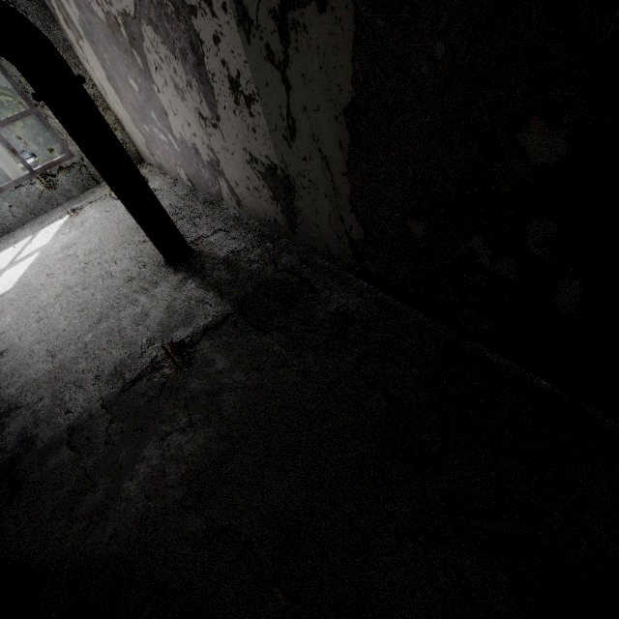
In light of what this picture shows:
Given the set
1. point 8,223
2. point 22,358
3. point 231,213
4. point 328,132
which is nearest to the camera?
point 328,132

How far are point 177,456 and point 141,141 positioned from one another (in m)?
10.0

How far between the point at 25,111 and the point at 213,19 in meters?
8.87

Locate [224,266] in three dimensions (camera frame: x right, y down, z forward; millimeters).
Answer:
(-1705, -867, 6234)

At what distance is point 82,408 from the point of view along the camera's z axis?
4.79 meters

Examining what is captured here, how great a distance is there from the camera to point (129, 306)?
612 cm

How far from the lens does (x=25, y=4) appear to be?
7.95 metres

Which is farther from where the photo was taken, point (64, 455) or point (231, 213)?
point (231, 213)

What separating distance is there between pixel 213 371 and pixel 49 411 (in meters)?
2.75

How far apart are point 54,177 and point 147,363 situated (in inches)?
351

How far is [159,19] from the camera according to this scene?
4637mm

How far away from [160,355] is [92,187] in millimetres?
8979

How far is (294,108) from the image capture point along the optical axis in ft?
12.2

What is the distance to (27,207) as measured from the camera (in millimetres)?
9812

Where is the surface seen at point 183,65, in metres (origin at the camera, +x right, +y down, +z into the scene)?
(-2.02, -3.92, 4.96)

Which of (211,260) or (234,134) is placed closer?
(234,134)

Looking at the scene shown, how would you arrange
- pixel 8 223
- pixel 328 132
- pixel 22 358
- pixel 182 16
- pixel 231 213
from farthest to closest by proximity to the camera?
pixel 8 223 → pixel 231 213 → pixel 22 358 → pixel 182 16 → pixel 328 132

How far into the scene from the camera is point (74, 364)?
5.44m

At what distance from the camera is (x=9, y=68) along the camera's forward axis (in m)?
8.27

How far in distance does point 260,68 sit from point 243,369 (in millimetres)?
3891

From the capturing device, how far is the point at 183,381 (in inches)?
184

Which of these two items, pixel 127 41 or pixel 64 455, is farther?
pixel 127 41

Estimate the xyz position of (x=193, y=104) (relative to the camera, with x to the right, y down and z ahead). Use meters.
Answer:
(-2.08, -3.68, 5.57)
